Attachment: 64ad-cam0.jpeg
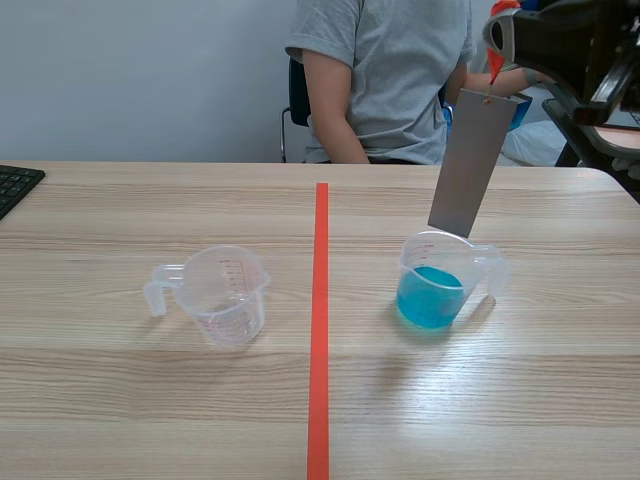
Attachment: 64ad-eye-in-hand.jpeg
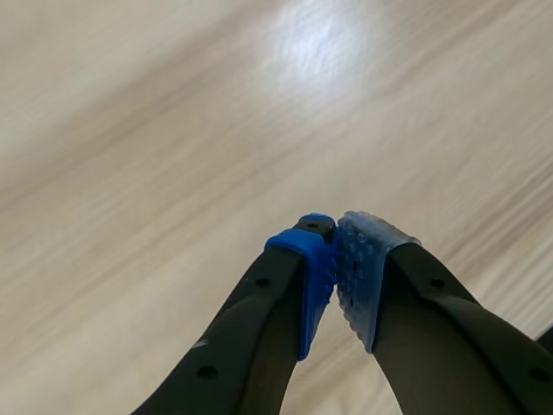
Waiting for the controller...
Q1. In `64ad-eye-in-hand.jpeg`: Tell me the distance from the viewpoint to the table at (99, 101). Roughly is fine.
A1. 215 mm

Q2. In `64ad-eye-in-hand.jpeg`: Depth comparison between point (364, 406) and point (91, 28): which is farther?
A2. point (91, 28)

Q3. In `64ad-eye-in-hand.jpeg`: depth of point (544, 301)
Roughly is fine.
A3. 194 mm

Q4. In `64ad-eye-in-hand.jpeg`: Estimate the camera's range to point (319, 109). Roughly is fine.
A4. 212 mm

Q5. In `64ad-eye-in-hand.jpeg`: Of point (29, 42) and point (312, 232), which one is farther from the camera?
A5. point (29, 42)

